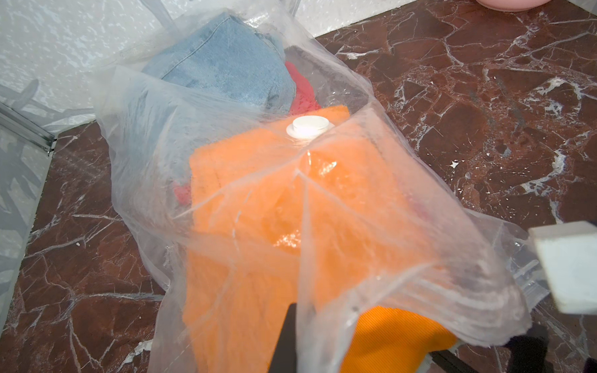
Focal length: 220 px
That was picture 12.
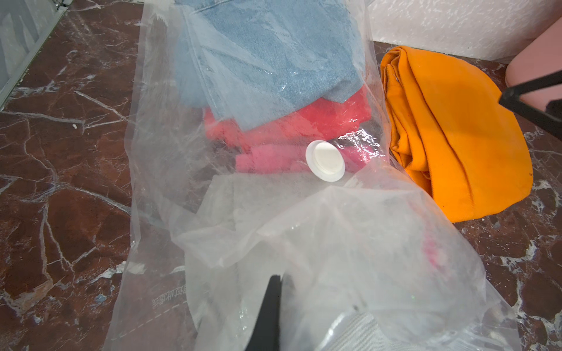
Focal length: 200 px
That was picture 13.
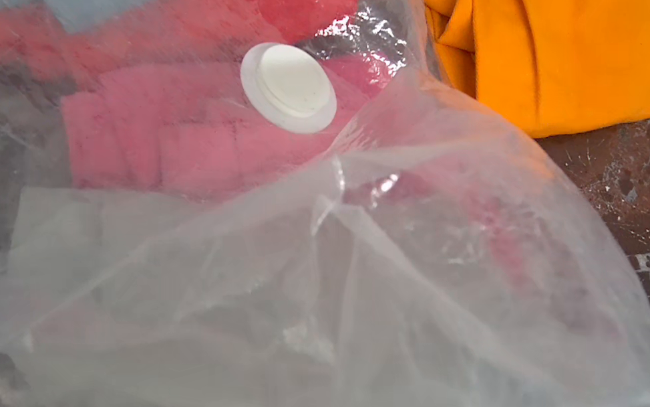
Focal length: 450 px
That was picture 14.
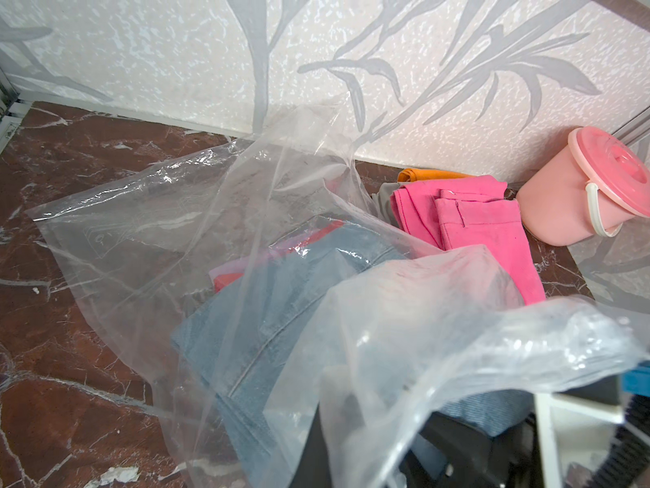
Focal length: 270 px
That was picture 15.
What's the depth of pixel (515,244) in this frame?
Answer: Roughly 18 inches
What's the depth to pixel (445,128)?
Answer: Roughly 23 inches
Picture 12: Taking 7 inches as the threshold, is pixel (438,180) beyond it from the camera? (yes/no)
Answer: Yes
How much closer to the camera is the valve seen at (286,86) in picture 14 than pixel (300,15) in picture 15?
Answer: 7 inches
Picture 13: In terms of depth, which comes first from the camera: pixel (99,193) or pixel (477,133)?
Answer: Pixel (99,193)
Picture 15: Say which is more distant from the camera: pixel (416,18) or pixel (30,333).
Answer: Pixel (416,18)
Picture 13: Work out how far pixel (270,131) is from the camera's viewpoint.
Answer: Roughly 11 inches
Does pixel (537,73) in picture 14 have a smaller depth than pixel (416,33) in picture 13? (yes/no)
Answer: Yes
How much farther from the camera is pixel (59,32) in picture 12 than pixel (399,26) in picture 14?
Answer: 3 inches
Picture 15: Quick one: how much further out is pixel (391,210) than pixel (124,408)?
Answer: Roughly 7 inches
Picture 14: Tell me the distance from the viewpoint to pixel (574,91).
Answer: Roughly 15 inches
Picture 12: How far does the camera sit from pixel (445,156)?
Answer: Roughly 13 inches
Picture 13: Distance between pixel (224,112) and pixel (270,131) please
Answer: Roughly 3 inches
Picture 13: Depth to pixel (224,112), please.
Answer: Roughly 10 inches
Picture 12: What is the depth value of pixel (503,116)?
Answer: Roughly 14 inches
